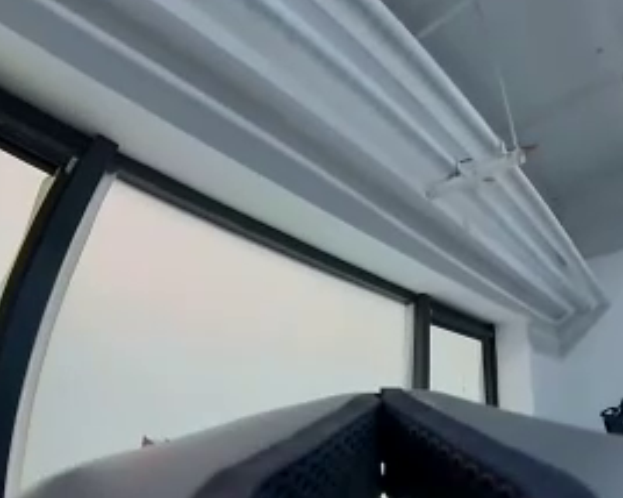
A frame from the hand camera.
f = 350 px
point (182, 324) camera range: 1147 mm
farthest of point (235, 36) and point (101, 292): point (101, 292)
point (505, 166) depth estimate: 1088 mm
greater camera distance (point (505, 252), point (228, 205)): point (505, 252)
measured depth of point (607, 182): 2725 mm
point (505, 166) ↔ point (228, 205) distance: 1015 mm
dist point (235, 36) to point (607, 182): 3691 mm
